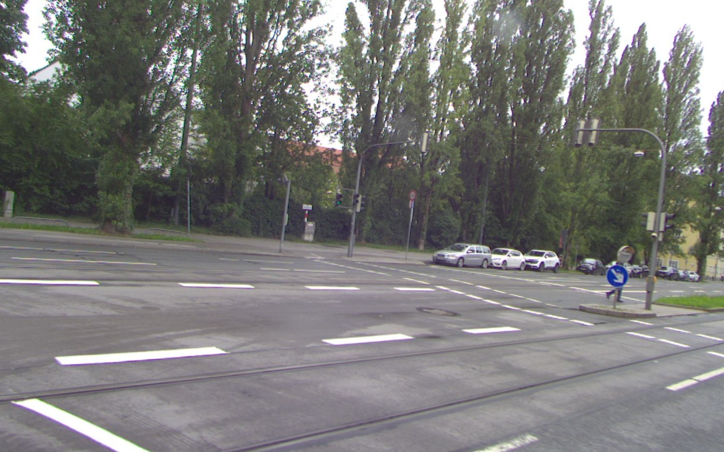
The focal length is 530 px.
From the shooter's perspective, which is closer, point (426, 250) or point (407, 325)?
point (407, 325)

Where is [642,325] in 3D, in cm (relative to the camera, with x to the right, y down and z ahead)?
(647, 221, 1223)

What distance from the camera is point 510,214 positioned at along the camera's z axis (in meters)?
52.1

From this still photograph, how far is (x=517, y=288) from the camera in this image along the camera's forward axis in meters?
18.8

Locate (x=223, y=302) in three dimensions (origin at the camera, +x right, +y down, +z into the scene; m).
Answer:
(-2.26, 1.21, 8.80)

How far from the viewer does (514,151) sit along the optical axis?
5161 cm

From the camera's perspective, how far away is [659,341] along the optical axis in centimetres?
1012

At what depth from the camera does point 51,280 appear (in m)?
8.76

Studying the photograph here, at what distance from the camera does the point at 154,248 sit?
19.2 m

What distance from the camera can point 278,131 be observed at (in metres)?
36.3

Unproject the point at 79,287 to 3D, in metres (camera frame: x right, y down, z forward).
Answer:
(-4.48, 0.93, 8.52)

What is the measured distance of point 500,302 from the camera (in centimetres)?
1404

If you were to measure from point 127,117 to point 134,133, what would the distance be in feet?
8.02

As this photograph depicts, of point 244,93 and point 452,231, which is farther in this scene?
point 452,231

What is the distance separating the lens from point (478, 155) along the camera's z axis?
148 ft

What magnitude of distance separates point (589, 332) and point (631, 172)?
69713 millimetres

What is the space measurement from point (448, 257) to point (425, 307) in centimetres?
2075

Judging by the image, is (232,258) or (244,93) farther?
(244,93)

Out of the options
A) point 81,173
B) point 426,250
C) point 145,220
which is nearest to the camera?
point 81,173

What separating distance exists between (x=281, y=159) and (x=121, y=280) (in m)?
24.6

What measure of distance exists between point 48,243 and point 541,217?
47.6 m

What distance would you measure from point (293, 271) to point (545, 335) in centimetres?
773

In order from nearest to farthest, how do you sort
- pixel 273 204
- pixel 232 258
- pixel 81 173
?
1. pixel 232 258
2. pixel 81 173
3. pixel 273 204
